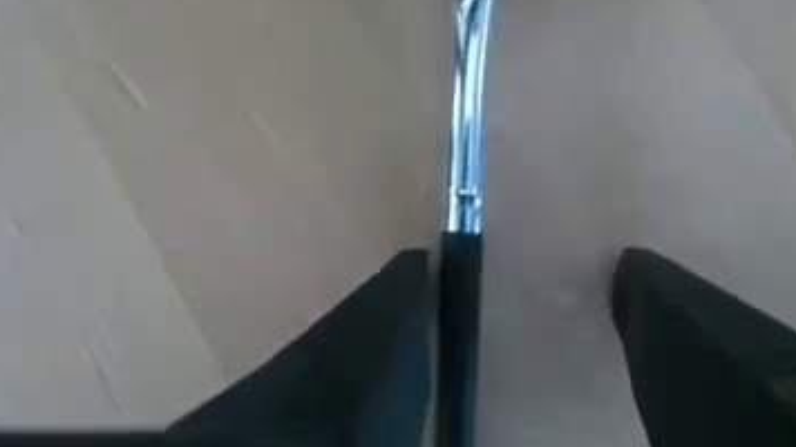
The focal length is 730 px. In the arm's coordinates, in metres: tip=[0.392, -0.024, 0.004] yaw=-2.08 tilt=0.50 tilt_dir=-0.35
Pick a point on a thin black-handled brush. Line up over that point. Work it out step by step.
Thin black-handled brush: pixel (468, 108)
Going straight down, the gripper lands at: (518, 293)
Gap right in the picture ≈ -0.007 m
Gap up in the picture ≈ 0.027 m
Picture right, in the arm's axes = (cos(yaw), sin(yaw)) = (cos(-2.08), sin(-2.08)) = (-0.487, -0.873)
Picture up, in the arm's axes = (-sin(yaw), cos(yaw)) = (0.873, -0.487)
Move = gap right × picture right + gap up × picture up = -0.007 × (-0.487, -0.873) + 0.027 × (0.873, -0.487) = (0.027, -0.007) m
Goal = tip + move = (0.392, -0.024) + (0.027, -0.007) = (0.419, -0.031) m
Length of the move = √(0.027² + (-0.007)²) = 0.028 m
Lined up before the move (within 0.02 m)? 0.028 ≥ 0.02, so no
